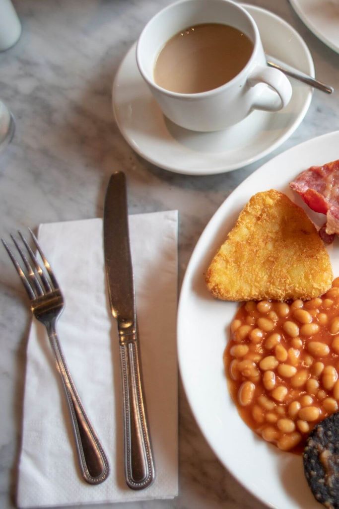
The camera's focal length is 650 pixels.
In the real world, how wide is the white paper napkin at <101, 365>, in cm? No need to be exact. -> 11 cm.
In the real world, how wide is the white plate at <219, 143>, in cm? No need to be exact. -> 15 cm.
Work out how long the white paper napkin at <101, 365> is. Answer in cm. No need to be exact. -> 21 cm.
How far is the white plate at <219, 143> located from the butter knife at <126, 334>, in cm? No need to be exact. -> 16 cm.
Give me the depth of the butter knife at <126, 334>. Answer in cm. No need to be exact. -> 46 cm.
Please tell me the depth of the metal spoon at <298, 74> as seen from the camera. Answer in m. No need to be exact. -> 0.48 m.
